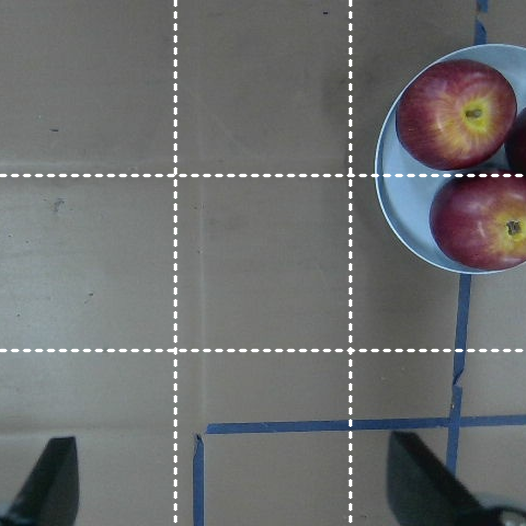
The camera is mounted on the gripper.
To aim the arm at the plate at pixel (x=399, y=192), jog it 6.2 in right and 3.5 in up.
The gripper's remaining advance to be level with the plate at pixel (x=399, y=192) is 10.8 in.
